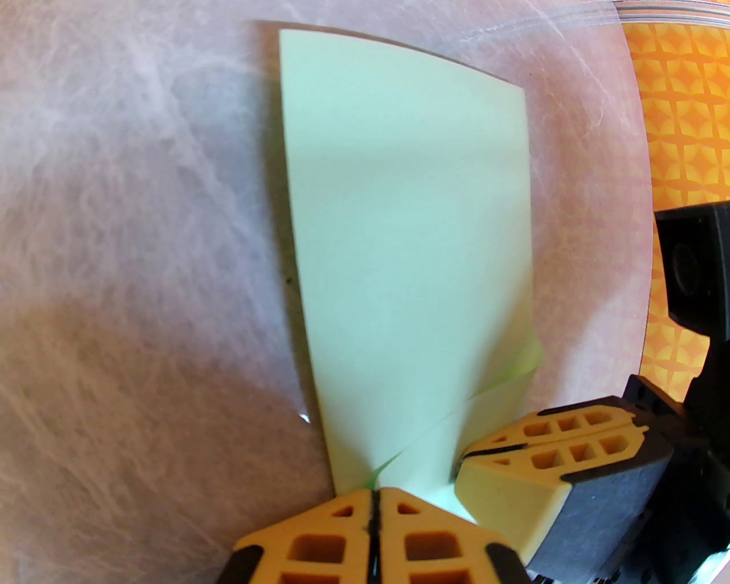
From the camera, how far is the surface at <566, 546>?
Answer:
The depth is 8.6 cm.
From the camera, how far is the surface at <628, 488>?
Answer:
The depth is 8.1 cm.
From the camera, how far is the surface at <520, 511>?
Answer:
The depth is 9.1 cm.
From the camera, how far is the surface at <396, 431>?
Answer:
The depth is 9.5 cm.
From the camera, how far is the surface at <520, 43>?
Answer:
The depth is 11.5 cm.
